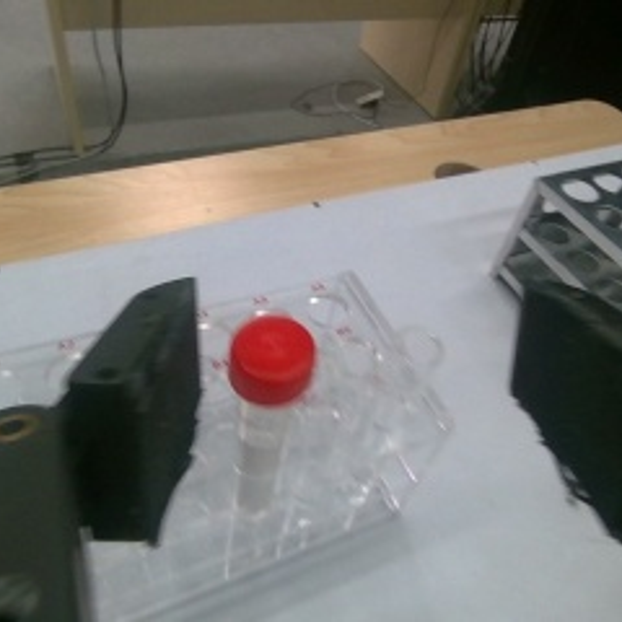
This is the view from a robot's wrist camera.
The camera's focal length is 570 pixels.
> Not the length, the width: how wide is the red cap at pixel [270, 356]? Tell me briefly.
Something like 1.9cm.
> depth of the red cap at pixel [270, 356]
Tell me briefly.
Looks like 13.2cm.
